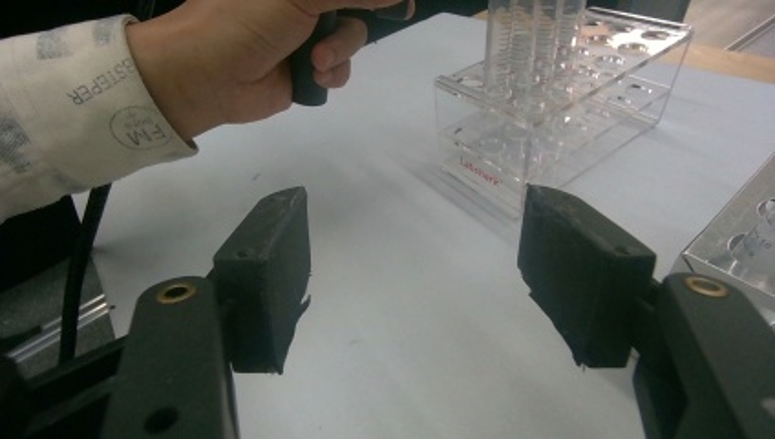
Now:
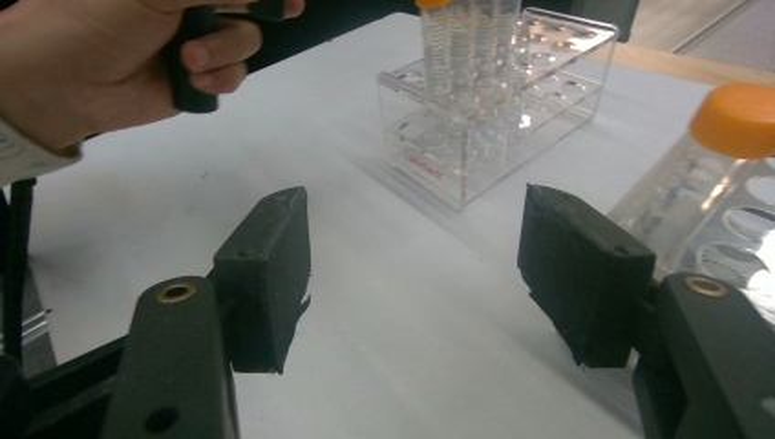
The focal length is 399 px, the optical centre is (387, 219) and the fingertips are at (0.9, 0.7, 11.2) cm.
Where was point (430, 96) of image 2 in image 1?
[490, 100]
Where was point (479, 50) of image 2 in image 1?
[541, 52]
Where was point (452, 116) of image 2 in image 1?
[515, 121]
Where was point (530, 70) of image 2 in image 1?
[596, 74]
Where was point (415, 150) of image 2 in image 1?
[471, 156]
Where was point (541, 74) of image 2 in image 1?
[609, 78]
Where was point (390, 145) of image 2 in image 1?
[443, 150]
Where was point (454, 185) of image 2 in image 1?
[510, 192]
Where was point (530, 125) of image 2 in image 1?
[591, 130]
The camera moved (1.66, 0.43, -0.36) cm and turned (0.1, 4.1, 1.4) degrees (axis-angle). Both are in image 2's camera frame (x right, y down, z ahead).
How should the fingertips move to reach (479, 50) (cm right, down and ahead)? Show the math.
Same point in image 1: (541, 52)
Lens distortion: small
Without the rotation = (541, 52) rotated by (-0.1, -4.1, -1.4) degrees = (505, 54)
Disparity in x = 505 - 479 = 26 px
Pixels from centre = 505 - 387 = 118 px
Depth = (focal length * move right - pixels from centre * move ahead) / disparity = (399 * 1.66 - 118 * (-0.36)) / 26 = (662.34 - (-42.48)) / 26 = 704.82 / 26 = 27.1 cm
Right of the camera = (x - centre x) * depth / focal length = (479 - 387) * 27.1 / 399 = 6.2 cm
Down from the camera = (y - centre y) * depth / focal length = (50 - 219) * 27.1 / 399 = -11.5 cm
From the fingertips = (right, down, depth) - fingertips = (6.2, -11.5, 27.1) - (0.9, 0.7, 11.2) = (5.3, -12.2, 15.9) cm
Would the fingertips close on that exact spot? no
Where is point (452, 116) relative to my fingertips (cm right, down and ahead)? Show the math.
Same point in image 1: (515, 121)
Lens distortion: small
Without the rotation = (515, 121) rotated by (-0.1, -4.1, -1.4) degrees = (482, 121)
Disparity in x = 482 - 452 = 30 px
Pixels from centre = 482 - 387 = 95 px
Depth = (focal length * move right - pixels from centre * move ahead) / disparity = (399 * 1.66 - 95 * (-0.36)) / 30 = (662.34 - (-34.2)) / 30 = 696.54 / 30 = 23.2 cm
Right of the camera = (x - centre x) * depth / focal length = (452 - 387) * 23.2 / 399 = 3.8 cm
Down from the camera = (y - centre y) * depth / focal length = (116 - 219) * 23.2 / 399 = -6.0 cm
From the fingertips = (right, down, depth) - fingertips = (3.8, -6.0, 23.2) - (0.9, 0.7, 11.2) = (2.9, -6.7, 12.0) cm
Would the fingertips close on that exact spot? no
